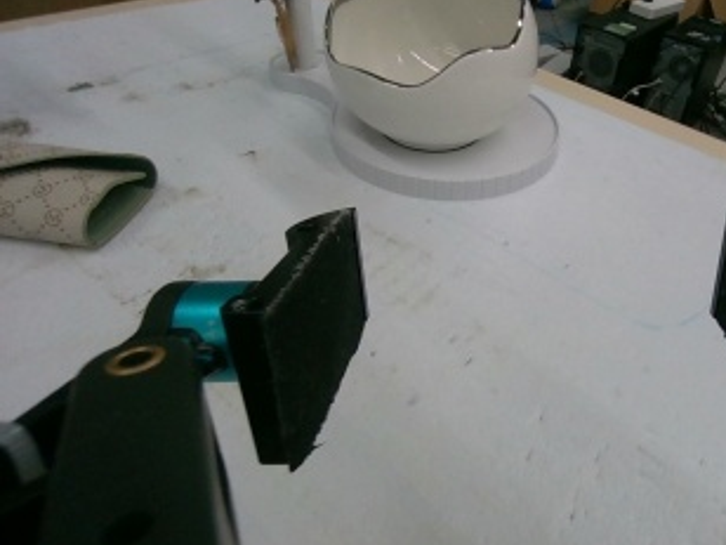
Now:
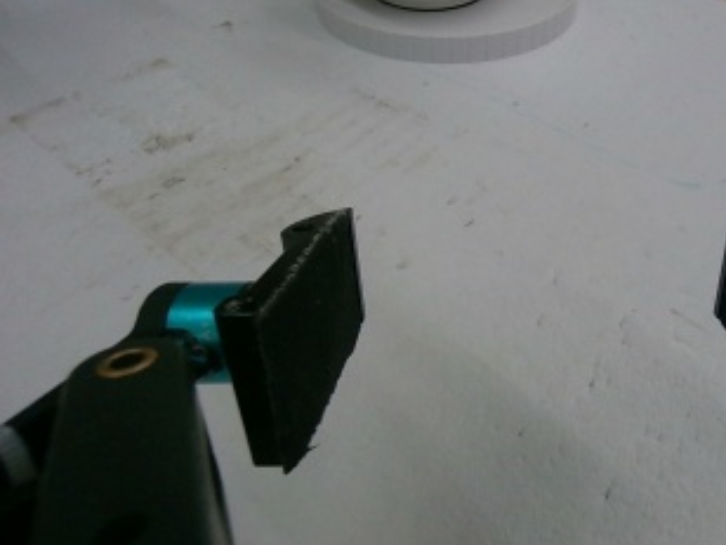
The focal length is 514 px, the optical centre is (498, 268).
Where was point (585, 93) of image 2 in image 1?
[566, 234]
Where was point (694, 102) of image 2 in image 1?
[657, 245]
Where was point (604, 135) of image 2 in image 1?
[582, 276]
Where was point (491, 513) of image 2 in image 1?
out of view
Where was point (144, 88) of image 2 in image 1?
[179, 217]
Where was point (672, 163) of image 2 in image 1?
[639, 305]
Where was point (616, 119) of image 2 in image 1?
[592, 260]
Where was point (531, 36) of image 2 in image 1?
[520, 178]
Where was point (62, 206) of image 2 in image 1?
[109, 336]
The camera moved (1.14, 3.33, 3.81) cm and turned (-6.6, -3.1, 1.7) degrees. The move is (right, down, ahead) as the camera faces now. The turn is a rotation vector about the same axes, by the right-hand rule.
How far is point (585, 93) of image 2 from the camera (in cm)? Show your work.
In image 1: (566, 234)
Lens distortion: small
Without the rotation = (566, 234) rotated by (6.6, 3.1, -1.7) degrees = (594, 171)
Parallax in y = 171 − 93 = 78 px
Pixels from centre = 171 − 268 = -97 px
Depth = (focal length × move down − pixels from centre × move ahead) ÷ parallax = (514 × 3.33 − (-97) × 3.81) ÷ 78 = (1711.62 − (-369.57)) ÷ 78 = 2081.19 ÷ 78 = 26.7 cm
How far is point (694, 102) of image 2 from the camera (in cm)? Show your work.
In image 1: (657, 245)
Lens distortion: small
Without the rotation = (657, 245) rotated by (6.6, 3.1, -1.7) degrees = (689, 179)
Parallax in y = 179 − 102 = 77 px
Pixels from centre = 179 − 268 = -89 px
Depth = (focal length × move down − pixels from centre × move ahead) ÷ parallax = (514 × 3.33 − (-89) × 3.81) ÷ 77 = (1711.62 − (-339.09)) ÷ 77 = 2050.71 ÷ 77 = 26.6 cm
